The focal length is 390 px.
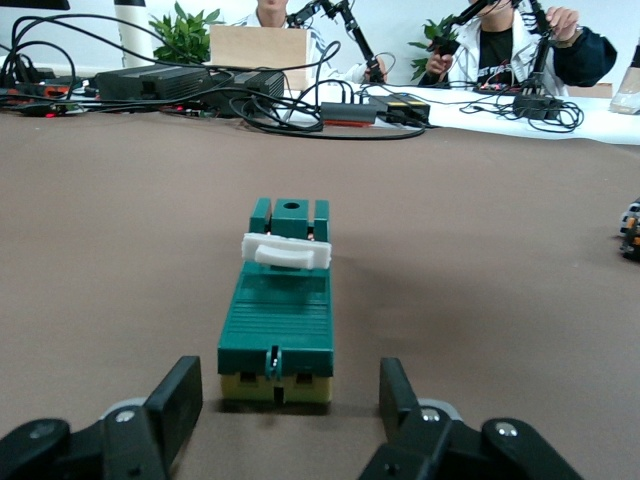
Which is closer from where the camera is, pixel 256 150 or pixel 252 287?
pixel 252 287

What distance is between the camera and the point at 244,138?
0.531 meters

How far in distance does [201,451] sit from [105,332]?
0.086 m

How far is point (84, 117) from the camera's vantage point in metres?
0.606

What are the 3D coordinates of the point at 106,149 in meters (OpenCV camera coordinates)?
(-0.258, -0.113, 0.458)

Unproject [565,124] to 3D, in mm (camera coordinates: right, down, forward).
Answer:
(493, -244, 782)

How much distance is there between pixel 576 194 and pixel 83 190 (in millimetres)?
473

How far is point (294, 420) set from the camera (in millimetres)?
148

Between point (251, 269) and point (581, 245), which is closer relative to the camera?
point (251, 269)

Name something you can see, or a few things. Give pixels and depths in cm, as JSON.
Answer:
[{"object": "brown table", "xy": [480, 289], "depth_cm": 23.3}, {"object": "load switch", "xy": [277, 315], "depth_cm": 15.7}]

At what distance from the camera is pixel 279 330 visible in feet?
0.490

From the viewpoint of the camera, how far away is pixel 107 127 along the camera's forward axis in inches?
21.77

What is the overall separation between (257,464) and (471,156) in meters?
0.463

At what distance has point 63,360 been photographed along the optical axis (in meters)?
0.170

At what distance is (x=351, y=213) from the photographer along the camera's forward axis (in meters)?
0.324

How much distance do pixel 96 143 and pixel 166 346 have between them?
402 millimetres

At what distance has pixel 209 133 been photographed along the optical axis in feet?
1.788

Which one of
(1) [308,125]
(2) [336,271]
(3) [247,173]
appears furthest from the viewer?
(1) [308,125]
